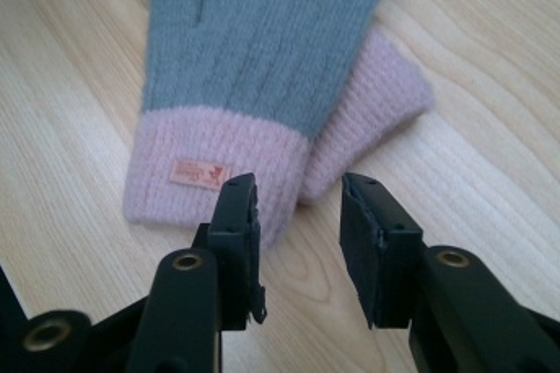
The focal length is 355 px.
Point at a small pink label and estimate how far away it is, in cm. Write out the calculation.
Position in the image: (199, 173)
Edges: (197, 187), (202, 161)
Apparent span = sqrt((202 - 197)^2 + (187 - 161)^2) = 26 px
Actual span: about 1.1 cm
Distance from the camera = focal length * actual span / apparent span = 355 * 1.1 / 26 = 15.0 cm
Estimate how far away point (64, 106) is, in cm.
18.7
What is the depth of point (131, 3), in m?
0.198
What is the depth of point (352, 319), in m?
0.151
